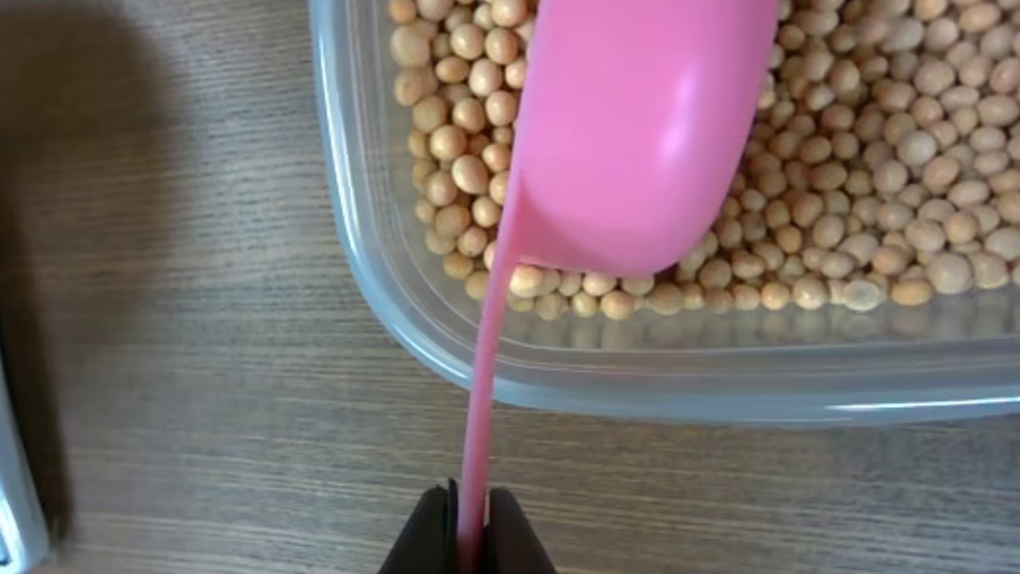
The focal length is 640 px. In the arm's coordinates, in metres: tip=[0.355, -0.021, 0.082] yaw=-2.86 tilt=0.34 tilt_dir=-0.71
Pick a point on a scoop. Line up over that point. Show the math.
Scoop: at (660, 4)
Going straight down, the gripper lands at: (532, 359)
Offset right in the image ≈ 0.026 m
Offset up in the image ≈ 0.080 m
Image right, in the arm's axes = (cos(yaw), sin(yaw)) = (cos(-2.86), sin(-2.86)) = (-0.961, -0.278)
Image up, in the arm's axes = (-sin(yaw), cos(yaw)) = (0.278, -0.961)
Move = offset right * image right + offset up * image up = 0.026 * (-0.961, -0.278) + 0.080 * (0.278, -0.961) = (-0.003, -0.084) m
Target = tip + move = (0.355, -0.021) + (-0.003, -0.084) = (0.352, -0.105) m
Distance to move = sqrt((-0.003)^2 + (-0.084)^2) = 0.084 m
Lined up before the move (within 0.02 m)? 0.084 >= 0.02, so no
